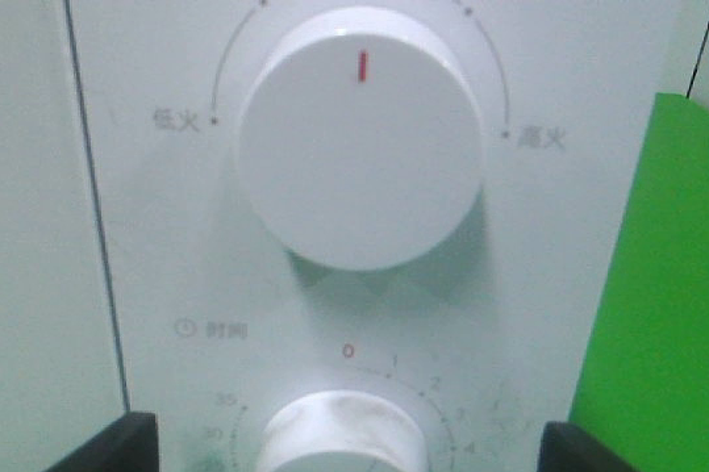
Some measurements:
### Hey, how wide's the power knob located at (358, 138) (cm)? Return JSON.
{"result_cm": 3.4}

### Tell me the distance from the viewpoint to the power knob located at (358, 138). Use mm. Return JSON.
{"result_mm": 92}

